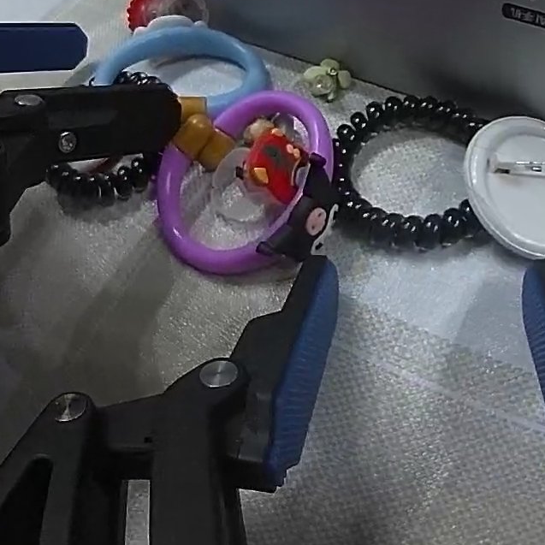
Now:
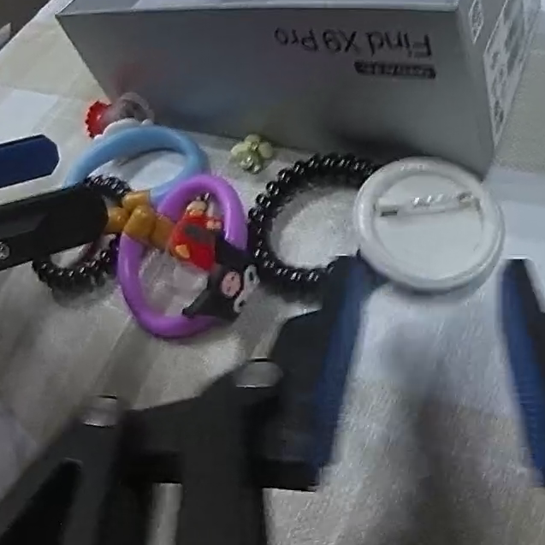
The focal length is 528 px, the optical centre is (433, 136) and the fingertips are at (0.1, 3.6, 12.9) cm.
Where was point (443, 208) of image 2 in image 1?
out of view
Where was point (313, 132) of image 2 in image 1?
[401, 69]
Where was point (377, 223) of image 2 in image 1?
[490, 179]
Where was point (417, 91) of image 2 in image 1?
out of view
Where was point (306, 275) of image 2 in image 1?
[401, 223]
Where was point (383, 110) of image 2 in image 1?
[508, 61]
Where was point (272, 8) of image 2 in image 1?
out of view
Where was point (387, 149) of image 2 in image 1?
[493, 103]
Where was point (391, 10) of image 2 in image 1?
out of view
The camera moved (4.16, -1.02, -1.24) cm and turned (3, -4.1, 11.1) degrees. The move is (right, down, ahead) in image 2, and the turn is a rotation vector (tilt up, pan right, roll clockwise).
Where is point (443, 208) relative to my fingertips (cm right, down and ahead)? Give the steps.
Same point in image 1: out of view, so can't triangulate
Depth by eye ≈ 15.2 cm
Right of the camera = (x - centre x) * depth / focal length = (443 - 433) * 15.2 / 528 = 0.3 cm
Down from the camera = (y - centre y) * depth / focal length = (208 - 136) * 15.2 / 528 = 2.1 cm
From the fingertips = (right, down, depth) - fingertips = (0.3, 2.1, 15.2) - (0.1, 3.6, 12.9) = (0.2, -1.5, 2.3) cm
Between the fingers? no
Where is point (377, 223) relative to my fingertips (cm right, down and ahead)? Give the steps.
Same point in image 1: (490, 179)
Lens distortion: small
Without the rotation = (490, 179) rotated by (-3, 4.1, -11.1) degrees = (539, 192)
Disparity in x = 539 - 377 = 162 px
Pixels from centre = 539 - 433 = 106 px
Depth = (focal length * move right - pixels from centre * move ahead) / disparity = (528 * 4.16 - 106 * (-1.24)) / 162 = (2196.48 - (-131.44)) / 162 = 2327.92 / 162 = 14.4 cm
Right of the camera = (x - centre x) * depth / focal length = (377 - 433) * 14.4 / 528 = -1.5 cm
Down from the camera = (y - centre y) * depth / focal length = (223 - 136) * 14.4 / 528 = 2.4 cm
From the fingertips = (right, down, depth) - fingertips = (-1.5, 2.4, 14.4) - (0.1, 3.6, 12.9) = (-1.6, -1.2, 1.5) cm
Between the fingers? no
